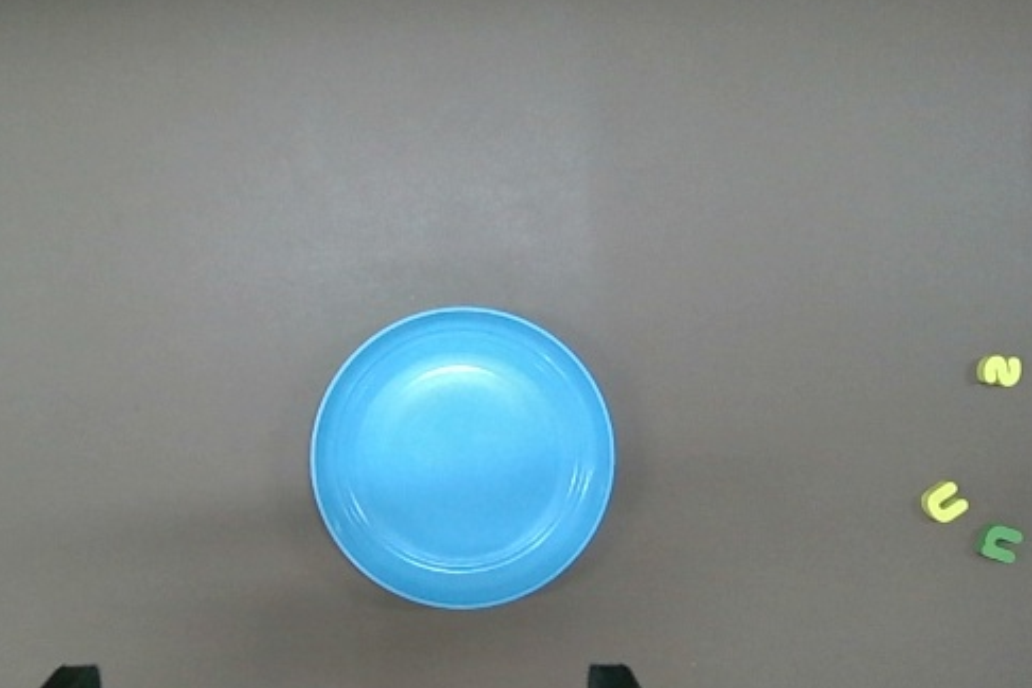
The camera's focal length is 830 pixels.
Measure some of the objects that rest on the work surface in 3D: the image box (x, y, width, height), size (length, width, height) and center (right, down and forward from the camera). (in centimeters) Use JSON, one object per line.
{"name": "blue plate", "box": [310, 308, 306, 301], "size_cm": [19.3, 19.1, 1.9], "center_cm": [-3.6, 7.5, 54.4]}

